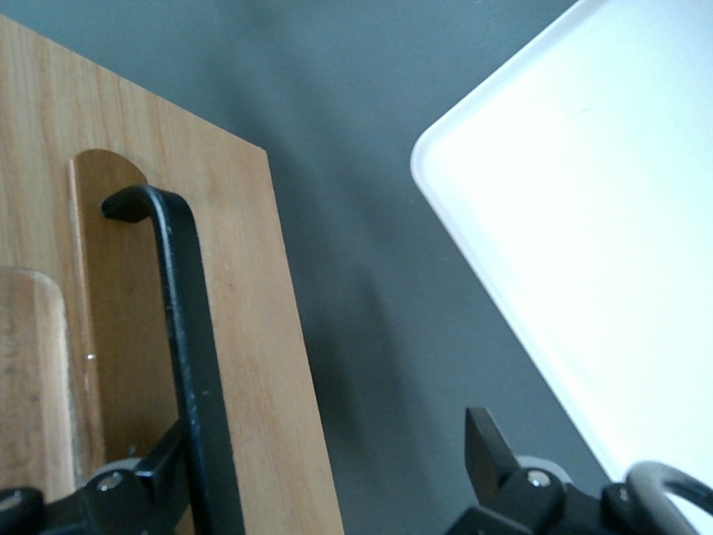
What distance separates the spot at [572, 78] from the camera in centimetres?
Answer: ~33.0 cm
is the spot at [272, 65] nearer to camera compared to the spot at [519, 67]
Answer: No
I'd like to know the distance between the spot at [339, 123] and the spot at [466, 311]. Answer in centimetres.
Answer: ~22.4 cm
